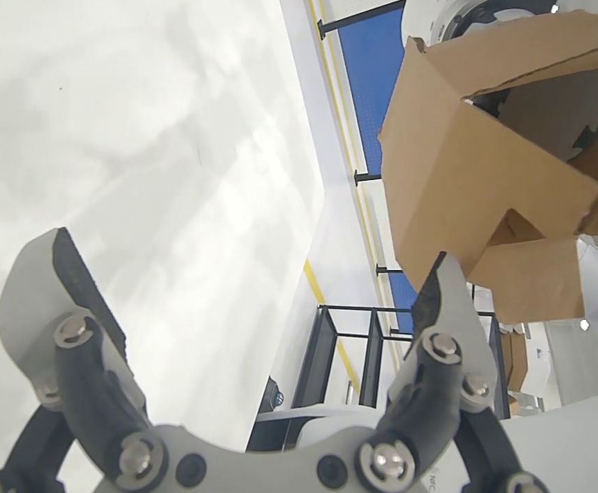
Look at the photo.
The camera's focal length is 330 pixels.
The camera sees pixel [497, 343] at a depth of 1842 mm.
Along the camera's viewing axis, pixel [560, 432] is 388 mm out.
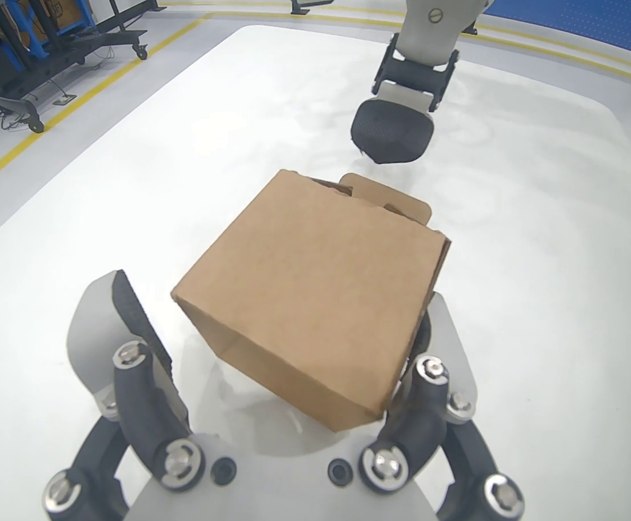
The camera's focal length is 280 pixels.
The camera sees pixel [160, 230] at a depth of 207 mm.
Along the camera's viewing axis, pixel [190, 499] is 48 mm out.
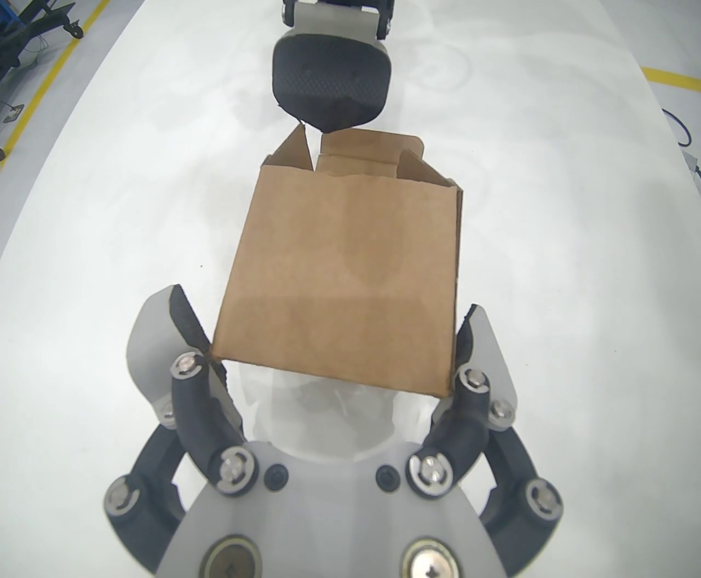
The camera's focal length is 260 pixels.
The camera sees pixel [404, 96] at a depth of 223 mm.
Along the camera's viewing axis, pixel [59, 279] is 188 mm out.
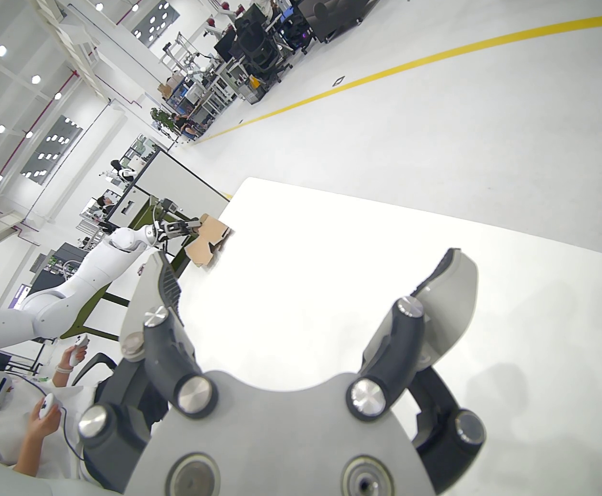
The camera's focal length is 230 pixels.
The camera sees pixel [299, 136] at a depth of 2208 mm.
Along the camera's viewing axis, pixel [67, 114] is 4588 mm out.
